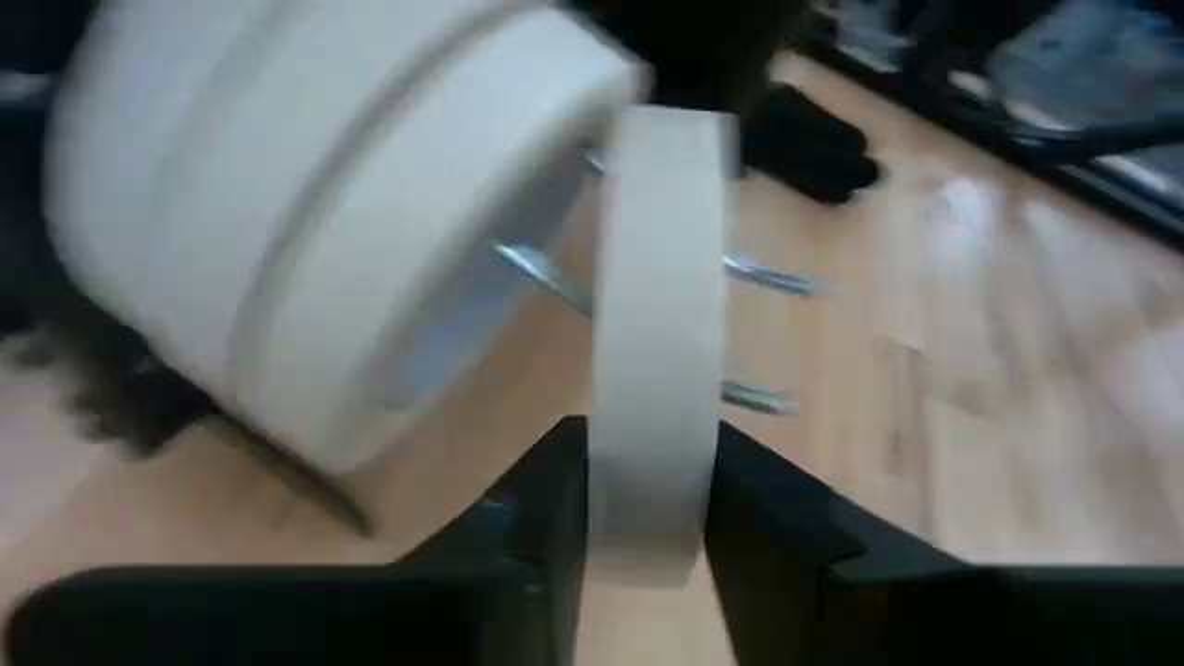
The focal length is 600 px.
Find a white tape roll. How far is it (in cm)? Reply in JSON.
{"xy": [652, 317], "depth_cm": 8.4}
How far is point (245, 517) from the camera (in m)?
0.183
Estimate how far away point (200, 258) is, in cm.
9.8
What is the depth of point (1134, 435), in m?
0.376
